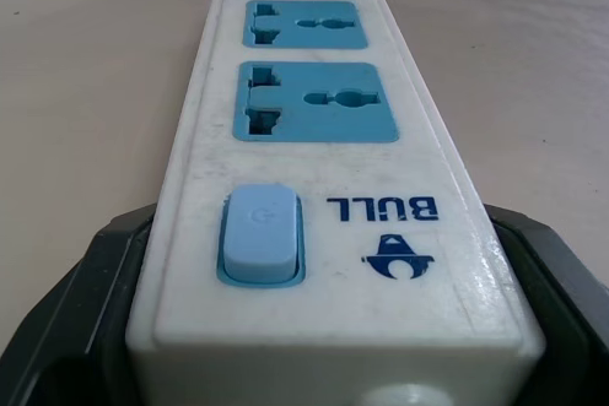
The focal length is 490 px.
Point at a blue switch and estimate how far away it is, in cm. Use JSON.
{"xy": [263, 234], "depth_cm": 7.1}
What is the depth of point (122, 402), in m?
0.07
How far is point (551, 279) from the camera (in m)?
0.07
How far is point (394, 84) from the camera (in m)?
0.11
